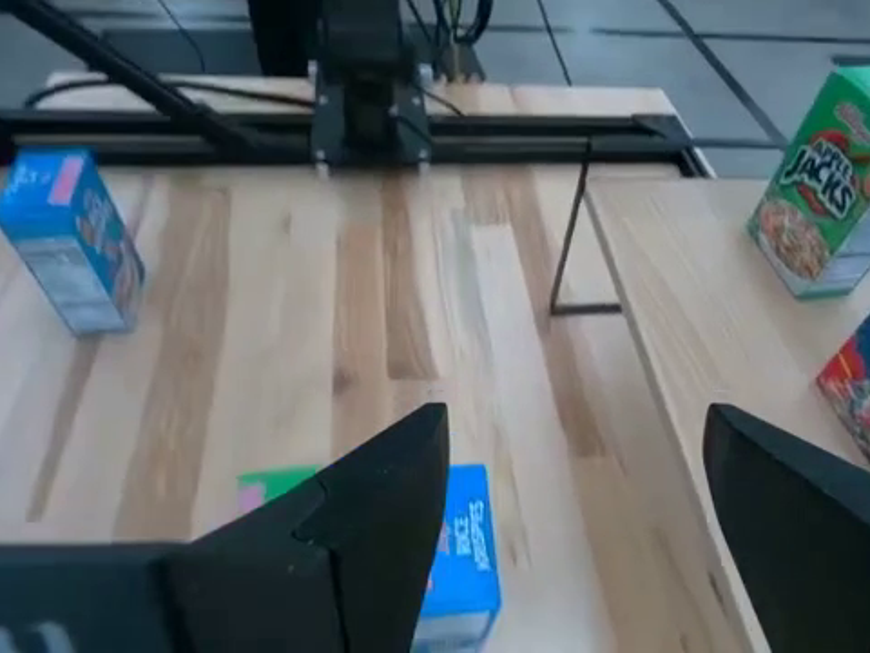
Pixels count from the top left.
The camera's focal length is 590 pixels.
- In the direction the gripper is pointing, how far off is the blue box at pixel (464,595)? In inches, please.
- 4.2 inches
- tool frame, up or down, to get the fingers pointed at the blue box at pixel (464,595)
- down
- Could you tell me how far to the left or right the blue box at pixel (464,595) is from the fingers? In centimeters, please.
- left: 3.7 centimeters
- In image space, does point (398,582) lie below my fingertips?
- yes
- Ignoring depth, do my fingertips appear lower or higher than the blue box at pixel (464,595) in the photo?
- higher
